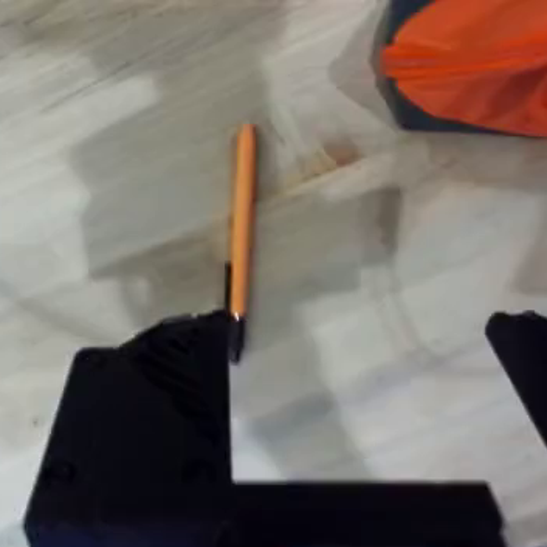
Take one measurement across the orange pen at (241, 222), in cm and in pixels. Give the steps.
Physical size ≈ 14.6 cm
Endpoints: (234, 361), (247, 125)
Apparent size = √((247 - 234)² + (361 - 125)²) = 236 px
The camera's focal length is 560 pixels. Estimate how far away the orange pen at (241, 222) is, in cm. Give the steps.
Depth = focal length × physical size / apparent size = 560 × 14.6 / 236 = 34.6 cm
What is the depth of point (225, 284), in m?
0.35
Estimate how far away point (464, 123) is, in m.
0.34
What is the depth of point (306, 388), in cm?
38.4
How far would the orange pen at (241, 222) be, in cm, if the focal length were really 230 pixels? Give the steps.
Depth = focal length × physical size / apparent size = 230 × 14.6 / 236 = 14.2 cm
